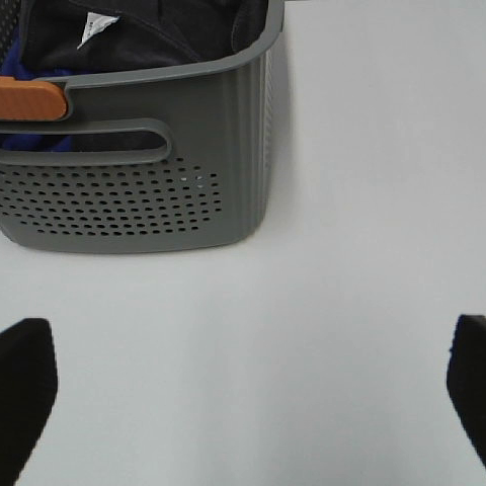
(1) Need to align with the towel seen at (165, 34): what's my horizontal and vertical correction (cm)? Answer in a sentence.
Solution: The sideways and vertical offset from the gripper's axis to the towel seen at (165, 34) is 7.0 centimeters to the left and 6.9 centimeters up.
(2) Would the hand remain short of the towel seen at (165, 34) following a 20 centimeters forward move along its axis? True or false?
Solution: True
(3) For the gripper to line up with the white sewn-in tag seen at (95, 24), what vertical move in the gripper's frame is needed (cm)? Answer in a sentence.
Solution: The tool-frame vertical offset from the gripper line to the white sewn-in tag seen at (95, 24) comes out to 7.6 centimeters up.
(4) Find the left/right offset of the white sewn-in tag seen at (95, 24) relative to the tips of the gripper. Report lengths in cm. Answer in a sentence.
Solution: In the left-right direction, the white sewn-in tag seen at (95, 24) is displaced from the claw by 12.3 centimeters to the left.
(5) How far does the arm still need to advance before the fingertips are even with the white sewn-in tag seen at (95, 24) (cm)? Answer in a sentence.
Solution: Along where the gripper points, the separation between its tips and the white sewn-in tag seen at (95, 24) is 33.7 centimeters.
